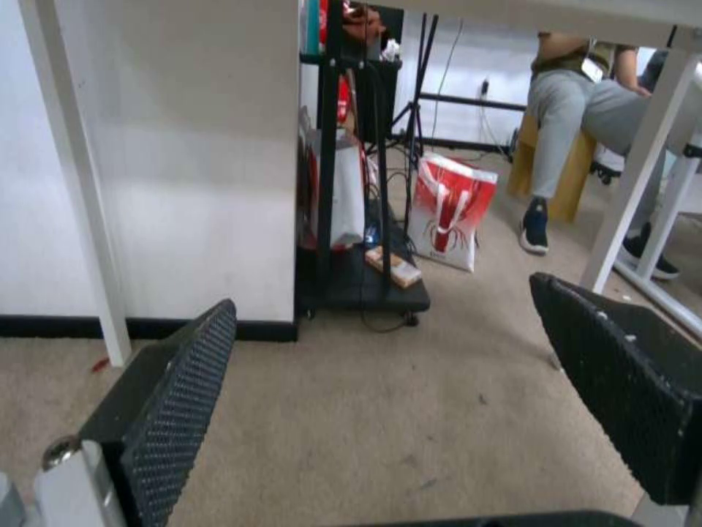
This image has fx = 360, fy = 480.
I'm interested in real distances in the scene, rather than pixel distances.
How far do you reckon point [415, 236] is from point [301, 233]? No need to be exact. 49 cm
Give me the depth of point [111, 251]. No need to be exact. 84 cm
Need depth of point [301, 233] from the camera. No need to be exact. 118 cm
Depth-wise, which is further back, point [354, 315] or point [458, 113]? point [458, 113]
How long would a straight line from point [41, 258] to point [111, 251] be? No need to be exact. 16 cm
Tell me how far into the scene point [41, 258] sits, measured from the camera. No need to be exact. 83 cm
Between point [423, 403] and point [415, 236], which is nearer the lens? point [423, 403]
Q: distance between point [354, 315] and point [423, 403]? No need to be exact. 32 cm
